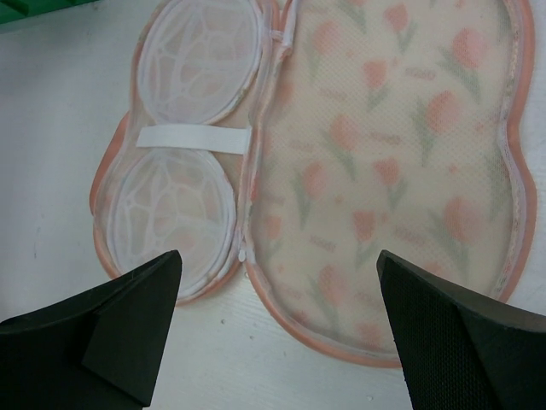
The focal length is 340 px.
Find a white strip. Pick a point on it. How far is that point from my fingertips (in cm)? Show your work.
Where the fingertips would meet: pixel (276, 250), depth: about 14.9 cm
White strip: pixel (169, 136), depth: about 31.7 cm
Forward = object depth - fingertip depth = 31.7 - 14.9 = 16.8 cm
Right of the fingertips: about -10.3 cm
Down from the fingertips: about -8.8 cm
Distance = sqrt(forward^2 + right^2 + down^2) = sqrt(16.8^2 + (-10.3)^2 + (-8.8)^2) = 21.6 cm
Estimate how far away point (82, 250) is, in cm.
41.4
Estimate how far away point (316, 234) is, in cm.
26.9
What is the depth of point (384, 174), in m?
0.25
